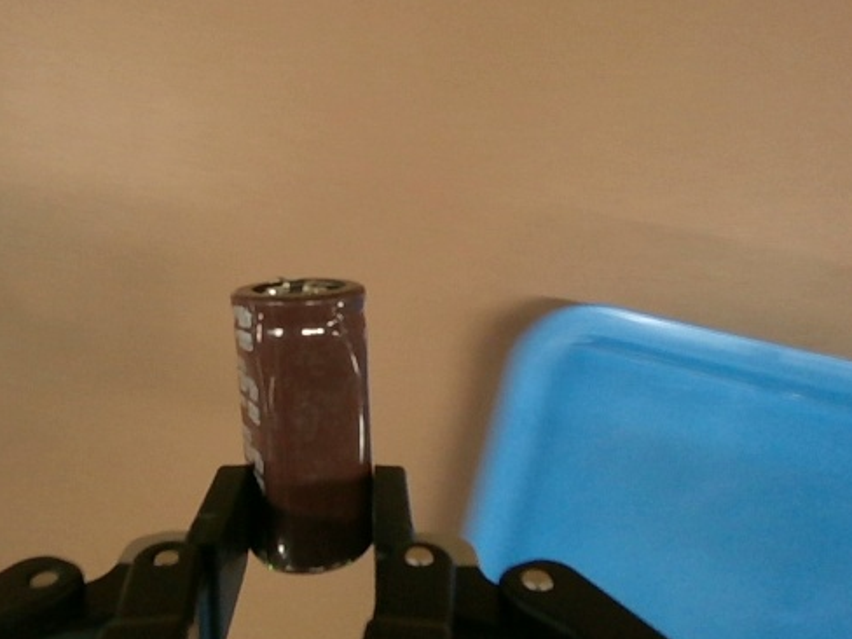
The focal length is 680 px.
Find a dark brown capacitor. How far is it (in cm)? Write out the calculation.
Pixel: (301, 327)
Edges: (243, 428), (367, 422)
Span in the image = sqrt((367 - 243)**2 + (428 - 422)**2) = 124 px
True span ~ 2.6 cm
Depth = focal length * true span / span in the image = 680 * 2.6 / 124 = 14.3 cm
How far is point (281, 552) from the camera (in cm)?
14.4
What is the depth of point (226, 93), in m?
0.342
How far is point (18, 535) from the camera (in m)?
0.369
